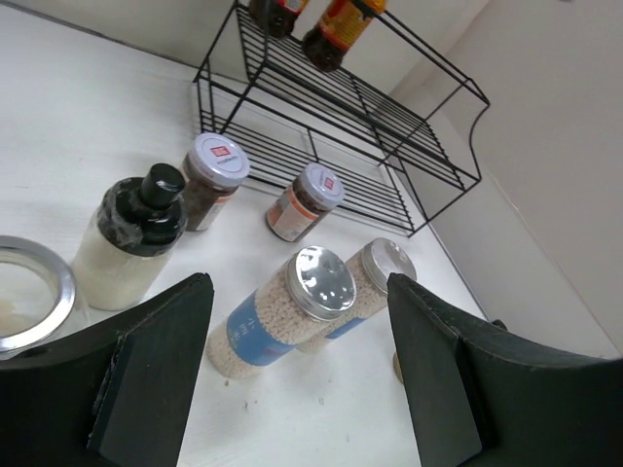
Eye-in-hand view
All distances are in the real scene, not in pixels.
> Say how far the spot at column 194, row 317 is from the spot at column 7, row 155.
roughly 0.335 metres
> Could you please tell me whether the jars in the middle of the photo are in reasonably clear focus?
Yes, the jars in the middle are reasonably clear and evenly lit.
> The spot at column 241, row 322 and the spot at column 600, row 172: how much farther off is the second one?
The spot at column 600, row 172 sits 0.361 metres further back.
> How much distance lies between the spot at column 165, row 422 and the blue-labelled jars at column 282, row 311, point to point?
About 0.175 metres, straight-line.
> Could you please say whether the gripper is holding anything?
The gripper's fingers are open and it doesn't appear to be holding anything.
> From this vantage point, how far off is the spot at column 165, row 422?
I'd estimate 0.104 metres.
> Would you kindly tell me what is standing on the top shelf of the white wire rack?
The wire rack is black, not white; bottles stand on its top shelf.
